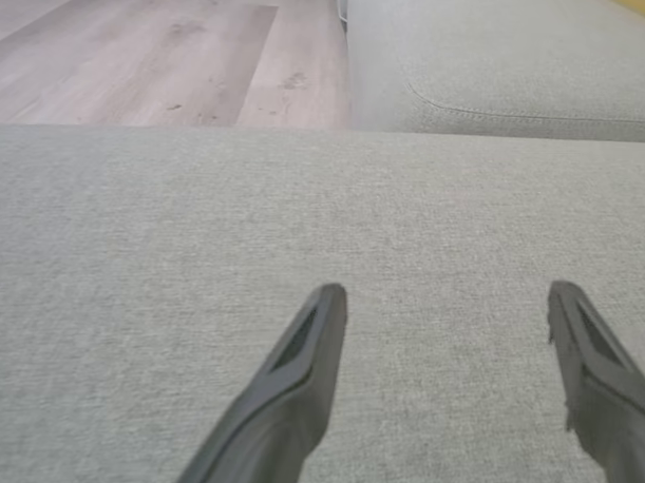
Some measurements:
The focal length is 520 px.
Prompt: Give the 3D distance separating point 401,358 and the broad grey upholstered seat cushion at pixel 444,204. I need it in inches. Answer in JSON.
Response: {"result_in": 4.4}

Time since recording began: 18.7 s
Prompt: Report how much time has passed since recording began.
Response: 18.7 s

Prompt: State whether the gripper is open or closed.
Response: It is open.

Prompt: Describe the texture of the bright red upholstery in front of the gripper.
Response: The upholstery in front of the gripper is grey, not bright red, and it has a fine woven texture.

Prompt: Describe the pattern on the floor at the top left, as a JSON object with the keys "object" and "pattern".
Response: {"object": "floor", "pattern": "wood grain with knots"}

